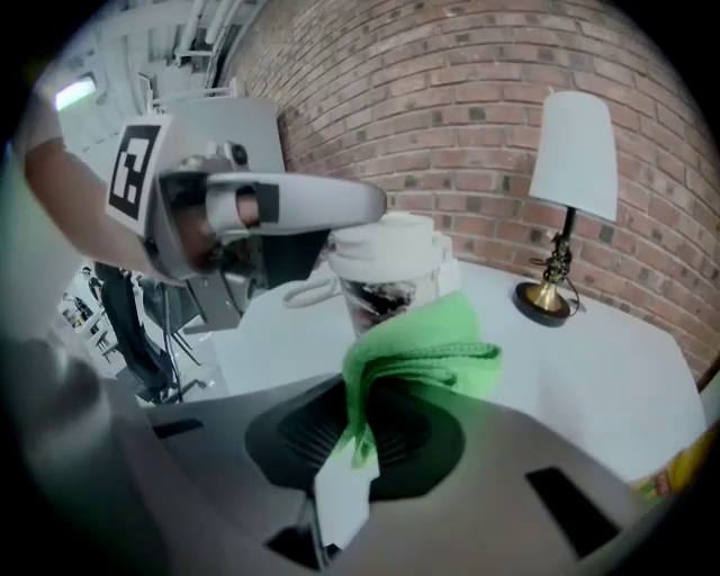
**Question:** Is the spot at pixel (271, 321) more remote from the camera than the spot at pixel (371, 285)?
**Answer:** yes

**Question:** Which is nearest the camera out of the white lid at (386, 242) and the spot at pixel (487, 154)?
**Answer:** the white lid at (386, 242)

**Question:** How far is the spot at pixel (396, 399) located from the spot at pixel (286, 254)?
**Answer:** 12.9 cm

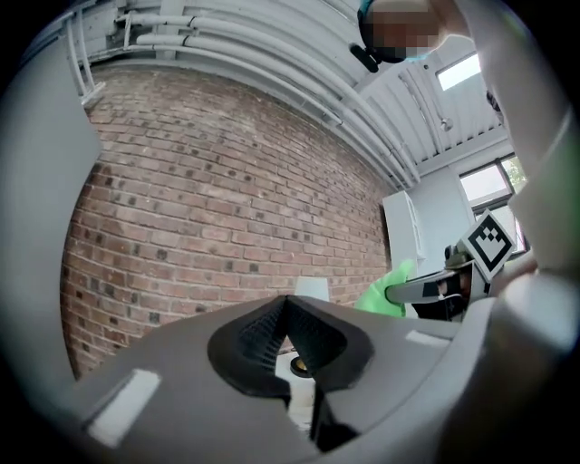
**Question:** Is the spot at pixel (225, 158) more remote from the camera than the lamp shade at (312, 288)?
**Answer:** yes

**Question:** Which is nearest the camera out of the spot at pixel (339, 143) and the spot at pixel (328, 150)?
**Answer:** the spot at pixel (328, 150)

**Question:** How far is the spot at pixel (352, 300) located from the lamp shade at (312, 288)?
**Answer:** 61.2 cm

